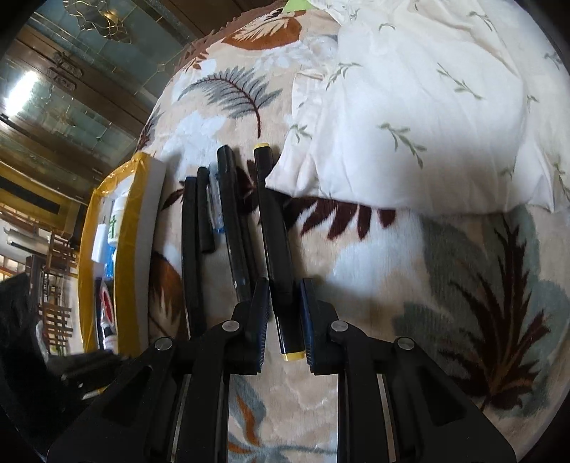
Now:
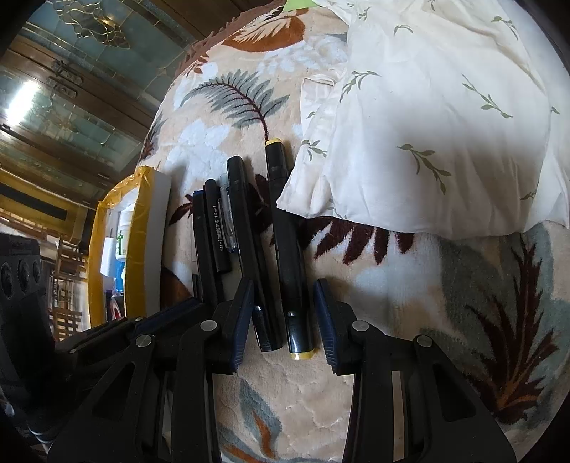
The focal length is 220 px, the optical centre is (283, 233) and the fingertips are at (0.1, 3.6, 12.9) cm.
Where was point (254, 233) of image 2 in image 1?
[241, 216]
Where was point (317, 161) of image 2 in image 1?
[304, 143]
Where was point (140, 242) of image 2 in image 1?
[133, 223]
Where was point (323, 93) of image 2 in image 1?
[313, 86]
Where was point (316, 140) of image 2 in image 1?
[304, 125]
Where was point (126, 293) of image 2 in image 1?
[116, 274]
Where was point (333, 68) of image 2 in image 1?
[325, 64]
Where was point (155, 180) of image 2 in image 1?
[151, 166]
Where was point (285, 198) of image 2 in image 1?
[273, 176]
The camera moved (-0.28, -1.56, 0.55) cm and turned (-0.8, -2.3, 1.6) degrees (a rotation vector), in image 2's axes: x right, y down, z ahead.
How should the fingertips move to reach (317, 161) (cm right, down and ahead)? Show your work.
Same point in image 1: (304, 143)
Lens distortion: too large to triangulate
Depth by eye ≈ 11.3 cm
Right of the camera ≈ 1.9 cm
Down from the camera ≈ -3.8 cm
Offset = (right, down, depth) − fingertips = (1.9, -3.8, 11.3) − (0.1, 3.6, 12.9) = (1.8, -7.4, -1.6) cm
Between the fingers? no
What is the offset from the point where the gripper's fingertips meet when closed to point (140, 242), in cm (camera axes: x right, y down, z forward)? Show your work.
Same point in image 1: (133, 223)
Lens distortion: too large to triangulate
Depth by eye ≈ 17.1 cm
Right of the camera ≈ -13.0 cm
Down from the camera ≈ 0.8 cm
Offset = (right, down, depth) − fingertips = (-13.0, 0.8, 17.1) − (0.1, 3.6, 12.9) = (-13.1, -2.8, 4.2) cm
Between the fingers? no
